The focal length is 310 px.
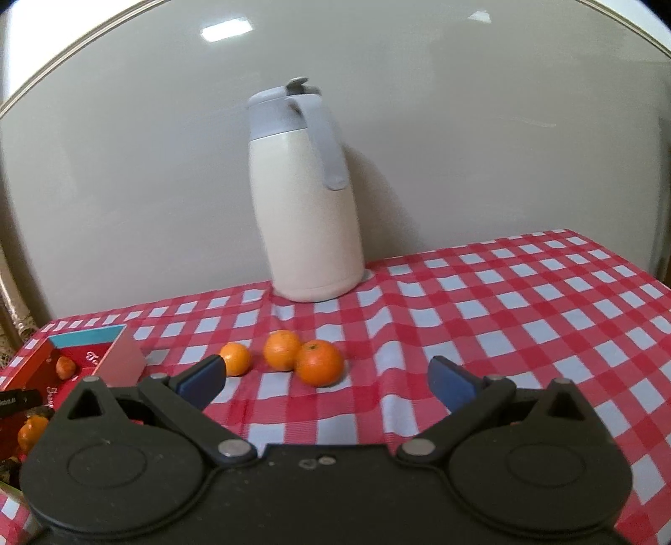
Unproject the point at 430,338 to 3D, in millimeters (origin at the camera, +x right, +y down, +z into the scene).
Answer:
(101, 52, 288)

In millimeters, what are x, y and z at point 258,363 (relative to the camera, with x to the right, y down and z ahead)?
(-68, 78, 302)

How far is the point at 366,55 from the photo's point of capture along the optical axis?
1.229 feet

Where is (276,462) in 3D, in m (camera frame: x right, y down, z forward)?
(-0.010, 0.034, 0.053)

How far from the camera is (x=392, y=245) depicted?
0.504m

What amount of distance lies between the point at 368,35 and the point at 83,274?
0.694 metres

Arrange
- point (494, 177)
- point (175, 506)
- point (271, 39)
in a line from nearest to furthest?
point (175, 506) < point (271, 39) < point (494, 177)

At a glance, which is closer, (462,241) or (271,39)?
(271,39)

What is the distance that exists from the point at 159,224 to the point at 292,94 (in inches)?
13.03

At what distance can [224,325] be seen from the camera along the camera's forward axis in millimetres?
381

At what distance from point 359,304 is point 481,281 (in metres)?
0.160

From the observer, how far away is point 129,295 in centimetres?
53.6

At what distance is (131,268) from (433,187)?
55.7cm

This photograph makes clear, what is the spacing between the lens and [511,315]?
28.8cm

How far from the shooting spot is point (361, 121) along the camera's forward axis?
0.420 meters

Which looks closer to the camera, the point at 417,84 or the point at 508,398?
the point at 508,398

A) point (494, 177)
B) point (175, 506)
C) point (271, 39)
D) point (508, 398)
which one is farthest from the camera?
point (494, 177)

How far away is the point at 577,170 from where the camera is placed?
440mm

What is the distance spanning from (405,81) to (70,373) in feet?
2.088

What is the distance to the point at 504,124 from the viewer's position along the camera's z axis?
415mm

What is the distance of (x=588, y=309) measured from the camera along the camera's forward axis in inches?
10.17

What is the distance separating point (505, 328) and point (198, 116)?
1.659ft

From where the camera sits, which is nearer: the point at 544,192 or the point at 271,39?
the point at 271,39
